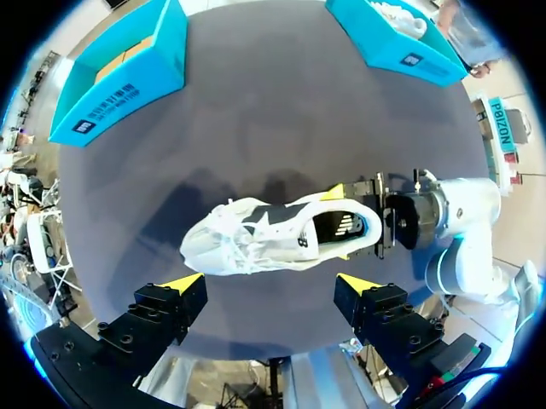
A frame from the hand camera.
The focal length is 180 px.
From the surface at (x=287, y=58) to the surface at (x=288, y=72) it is 44 millimeters.
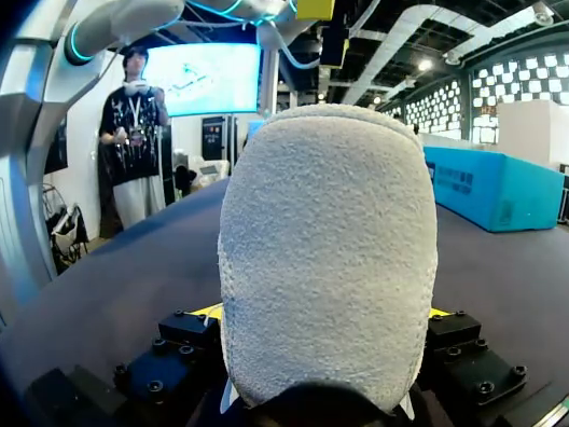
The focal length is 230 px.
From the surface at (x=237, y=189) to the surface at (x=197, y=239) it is 260 millimeters.
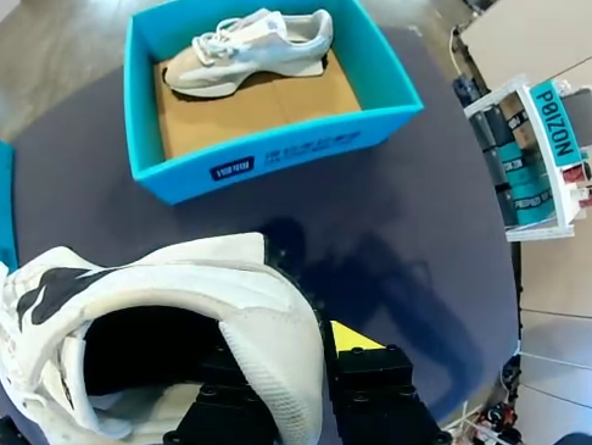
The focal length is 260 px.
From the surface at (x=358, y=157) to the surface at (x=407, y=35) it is 438 millimeters.
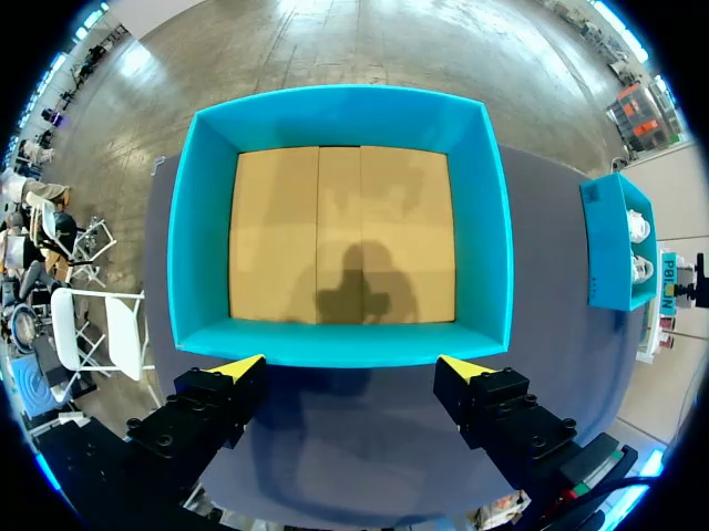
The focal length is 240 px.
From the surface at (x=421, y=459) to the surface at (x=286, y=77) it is 1864 millimeters.
